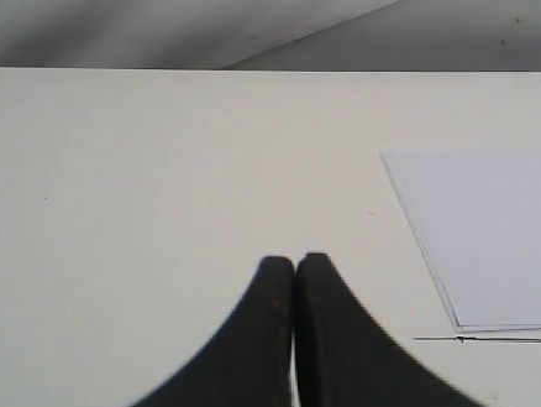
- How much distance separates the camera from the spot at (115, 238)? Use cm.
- The camera is 46.0 cm from the spot at (115, 238).
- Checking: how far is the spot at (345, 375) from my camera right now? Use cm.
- I'd estimate 7.5 cm.
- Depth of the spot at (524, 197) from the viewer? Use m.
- It's about 0.508 m away.
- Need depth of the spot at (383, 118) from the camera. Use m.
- I'd say 0.618 m.
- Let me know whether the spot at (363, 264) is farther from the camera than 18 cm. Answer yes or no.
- yes
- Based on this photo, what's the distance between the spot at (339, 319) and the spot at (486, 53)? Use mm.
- The distance is about 873 mm.
